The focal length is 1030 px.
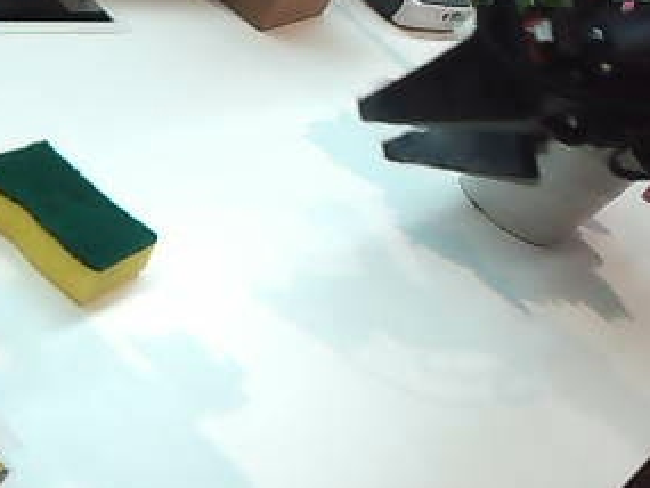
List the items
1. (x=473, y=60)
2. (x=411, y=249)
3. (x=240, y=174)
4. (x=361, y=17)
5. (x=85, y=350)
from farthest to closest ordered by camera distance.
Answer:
1. (x=361, y=17)
2. (x=411, y=249)
3. (x=240, y=174)
4. (x=85, y=350)
5. (x=473, y=60)

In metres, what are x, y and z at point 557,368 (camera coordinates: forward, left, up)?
(0.853, -0.184, -0.100)

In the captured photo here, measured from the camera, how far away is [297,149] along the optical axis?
2.975 ft

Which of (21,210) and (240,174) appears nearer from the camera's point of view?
(21,210)

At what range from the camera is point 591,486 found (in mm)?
745

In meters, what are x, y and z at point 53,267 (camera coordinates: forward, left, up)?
(0.586, 0.157, -0.014)

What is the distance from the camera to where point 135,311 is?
2.017 ft

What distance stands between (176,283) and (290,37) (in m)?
0.514

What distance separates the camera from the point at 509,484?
0.690 meters

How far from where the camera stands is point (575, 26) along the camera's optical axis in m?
0.447

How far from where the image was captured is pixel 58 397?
526mm

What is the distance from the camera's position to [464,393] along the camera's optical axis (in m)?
0.745

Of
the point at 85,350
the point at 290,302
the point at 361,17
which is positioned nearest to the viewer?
the point at 85,350

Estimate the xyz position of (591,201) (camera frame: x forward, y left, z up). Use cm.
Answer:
(97.3, -23.9, 3.8)

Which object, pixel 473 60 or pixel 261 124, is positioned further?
pixel 261 124

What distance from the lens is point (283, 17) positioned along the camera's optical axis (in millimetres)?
1101

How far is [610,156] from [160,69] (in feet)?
1.284

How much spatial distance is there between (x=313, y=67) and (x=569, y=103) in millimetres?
634

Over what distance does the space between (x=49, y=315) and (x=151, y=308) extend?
2.95 inches

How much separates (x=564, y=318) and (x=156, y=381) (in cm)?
46.8

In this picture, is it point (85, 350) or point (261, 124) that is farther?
point (261, 124)

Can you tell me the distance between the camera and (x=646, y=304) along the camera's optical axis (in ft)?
3.465

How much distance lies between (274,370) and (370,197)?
0.980 ft
